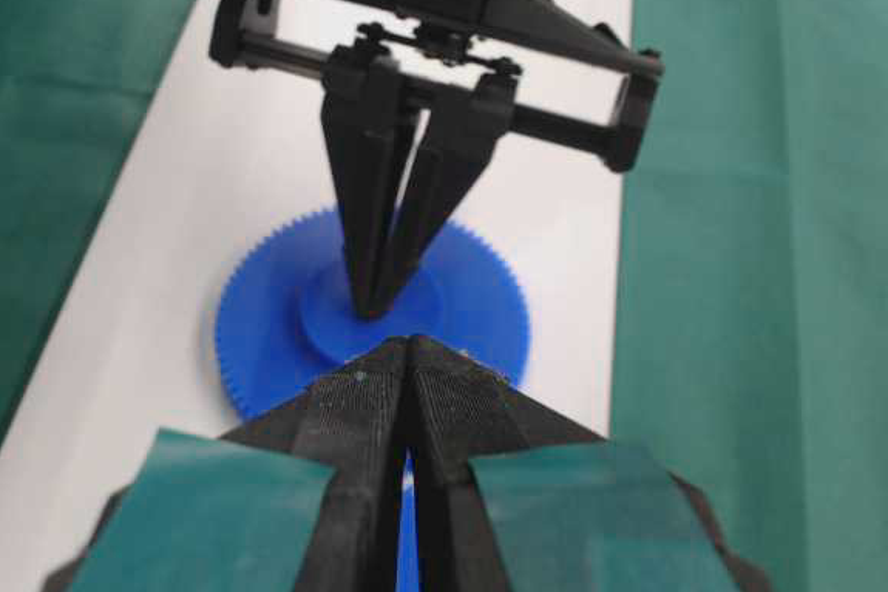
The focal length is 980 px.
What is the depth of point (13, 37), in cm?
46.7
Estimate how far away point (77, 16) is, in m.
0.476
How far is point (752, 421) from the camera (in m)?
0.347
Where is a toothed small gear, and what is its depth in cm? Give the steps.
Position in the image: (289, 326)
Endpoints: (217, 322), (517, 284)
Span in the image = √((517 − 217)² + (322 − 284)²) = 302 px
Actual span ≈ 11.5 cm
Distance from the camera = focal length × actual span ÷ span in the image = 980 × 11.5 ÷ 302 = 37.3 cm
